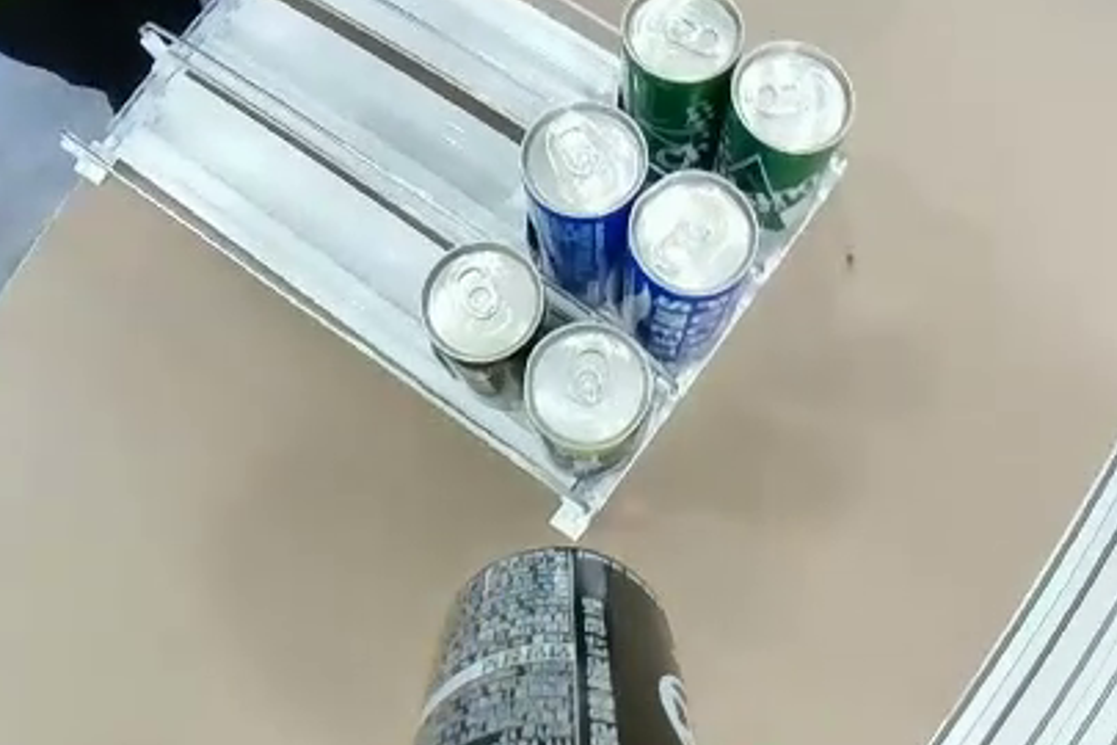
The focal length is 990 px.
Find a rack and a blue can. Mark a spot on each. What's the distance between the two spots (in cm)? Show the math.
Rack: pixel (329, 125), depth ≈ 53.3 cm
Blue can: pixel (588, 147), depth ≈ 38.4 cm
Difference in the image plane ≈ 16.2 cm
Depth difference = 53.3 - 38.4 = 14.9 cm
Distance = sqrt(difference in the image plane^2 + depth difference^2) = sqrt(16.2^2 + 14.9^2) = 22.0 cm
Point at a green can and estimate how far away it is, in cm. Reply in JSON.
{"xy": [790, 114], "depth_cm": 38.1}
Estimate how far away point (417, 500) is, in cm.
52.3
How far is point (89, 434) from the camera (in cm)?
53.5
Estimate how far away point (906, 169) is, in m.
0.519
